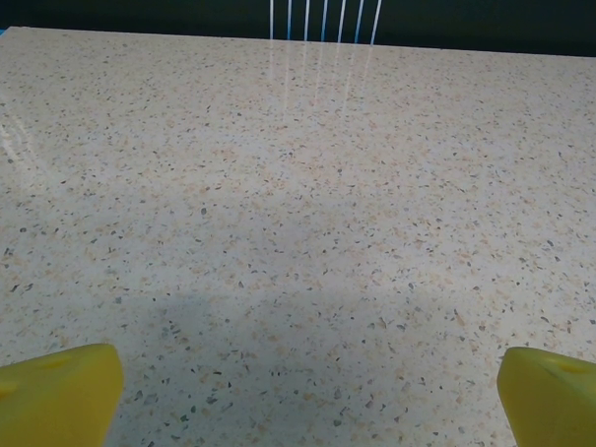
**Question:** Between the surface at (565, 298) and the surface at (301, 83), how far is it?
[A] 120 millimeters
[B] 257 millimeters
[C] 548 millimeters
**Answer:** B

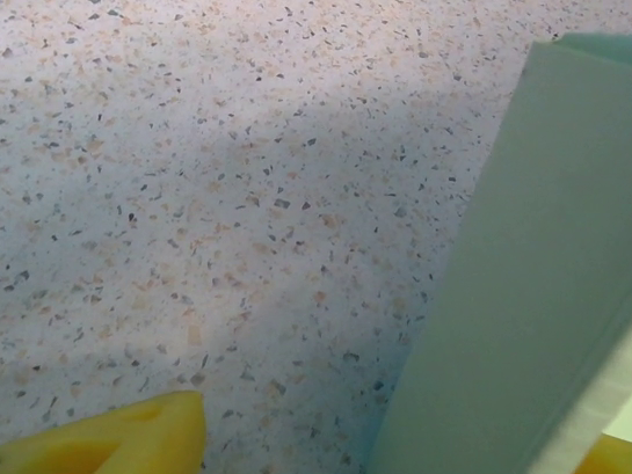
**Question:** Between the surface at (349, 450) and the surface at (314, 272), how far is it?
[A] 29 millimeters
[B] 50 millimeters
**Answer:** B

